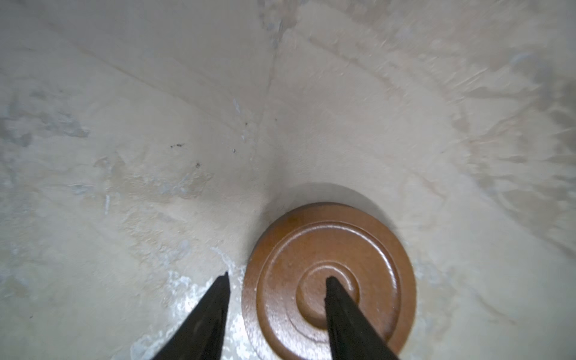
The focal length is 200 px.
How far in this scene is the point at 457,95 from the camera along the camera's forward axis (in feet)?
0.441

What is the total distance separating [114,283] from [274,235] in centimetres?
11.1

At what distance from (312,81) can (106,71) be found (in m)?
0.133

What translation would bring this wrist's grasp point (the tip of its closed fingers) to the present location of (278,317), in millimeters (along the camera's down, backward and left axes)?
(33, -32, -2)

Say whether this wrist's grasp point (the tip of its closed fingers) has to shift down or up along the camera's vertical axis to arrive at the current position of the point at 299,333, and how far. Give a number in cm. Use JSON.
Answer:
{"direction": "down", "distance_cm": 4.3}

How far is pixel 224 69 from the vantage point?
13.1cm

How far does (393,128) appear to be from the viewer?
0.134 meters

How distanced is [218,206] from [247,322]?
0.069 metres

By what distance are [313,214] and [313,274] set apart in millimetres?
36

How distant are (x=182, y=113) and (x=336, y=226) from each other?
0.118m

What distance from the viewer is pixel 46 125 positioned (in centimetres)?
13.0

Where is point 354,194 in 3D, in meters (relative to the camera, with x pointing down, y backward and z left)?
(0.013, -0.134, -0.052)

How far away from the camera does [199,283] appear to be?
0.133m

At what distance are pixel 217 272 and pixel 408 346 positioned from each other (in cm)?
13.7

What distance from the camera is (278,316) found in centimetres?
12.6

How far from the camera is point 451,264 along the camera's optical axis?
0.135 m

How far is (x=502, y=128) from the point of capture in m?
0.135

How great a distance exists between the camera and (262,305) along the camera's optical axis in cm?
12.4

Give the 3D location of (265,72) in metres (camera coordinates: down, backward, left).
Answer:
(-0.062, -0.132, 0.007)

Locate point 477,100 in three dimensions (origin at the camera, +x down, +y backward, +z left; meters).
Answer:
(-0.046, -0.135, -0.135)

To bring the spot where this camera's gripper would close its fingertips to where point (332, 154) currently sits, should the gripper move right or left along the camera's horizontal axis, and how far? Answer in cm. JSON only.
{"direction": "right", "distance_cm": 3.8}

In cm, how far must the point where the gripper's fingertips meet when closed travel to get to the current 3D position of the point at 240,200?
5.7
